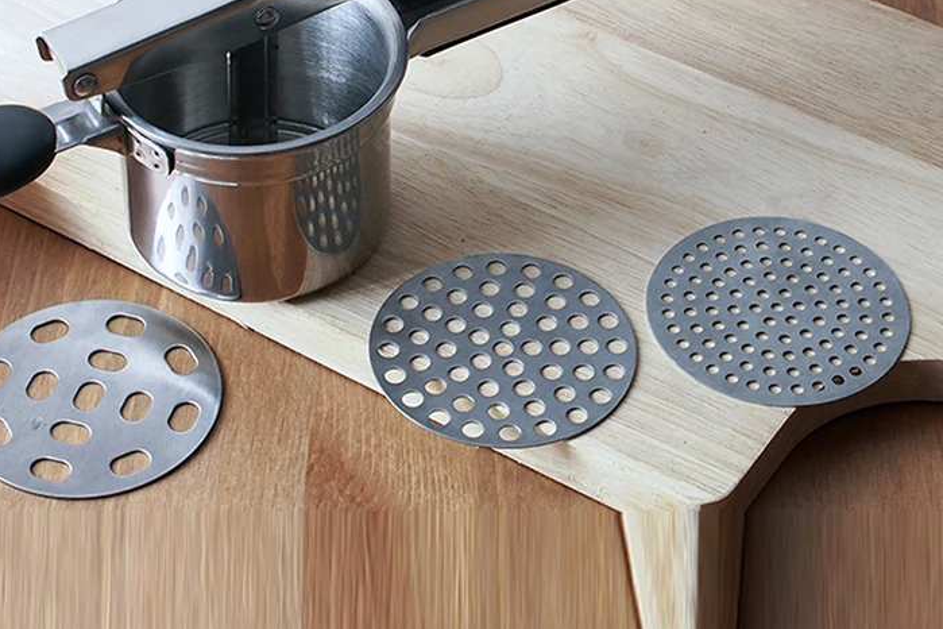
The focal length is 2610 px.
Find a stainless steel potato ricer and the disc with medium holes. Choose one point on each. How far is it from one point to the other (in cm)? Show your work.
Stainless steel potato ricer: at (343, 33), depth ≈ 77.4 cm
Disc with medium holes: at (502, 351), depth ≈ 74.9 cm
Difference across the image ≈ 10.3 cm
Depth difference = 77.4 - 74.9 = 2.5 cm
Distance = sqrt(difference across the image^2 + depth difference^2) = sqrt(10.3^2 + 2.5^2) = 10.6 cm
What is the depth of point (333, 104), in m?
0.79
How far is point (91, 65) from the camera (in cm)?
70.0
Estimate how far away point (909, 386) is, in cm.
76.0
